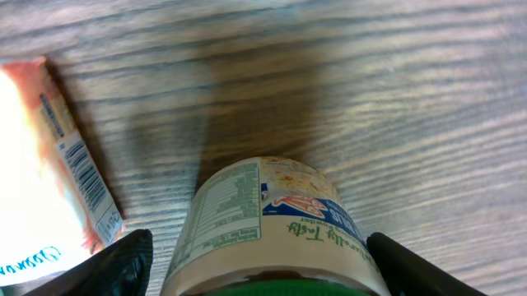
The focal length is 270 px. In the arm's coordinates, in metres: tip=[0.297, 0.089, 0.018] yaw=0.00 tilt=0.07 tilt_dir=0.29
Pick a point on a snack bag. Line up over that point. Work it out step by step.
Snack bag: at (61, 221)
Where the gripper would land: (257, 201)
Gap right in the image ≈ -0.067 m
Gap up in the image ≈ 0.010 m (measured in the arm's xy plane; from this camera angle, the point appears below the landing spot)
Image right, in the arm's axes = (cos(yaw), sin(yaw)) = (cos(0.00), sin(0.00)) = (1.000, 0.000)
Image up, in the arm's axes = (-sin(yaw), cos(yaw)) = (0.000, 1.000)
Move = gap right × image right + gap up × image up = -0.067 × (1.000, 0.000) + 0.010 × (0.000, 1.000) = (-0.067, 0.010) m
New position = tip + move = (0.297, 0.089) + (-0.067, 0.010) = (0.230, 0.099) m
Length of the move = √((-0.067)² + 0.010²) = 0.068 m
Lined up to begin with (within 0.02 m)? 0.068 ≥ 0.02, so no
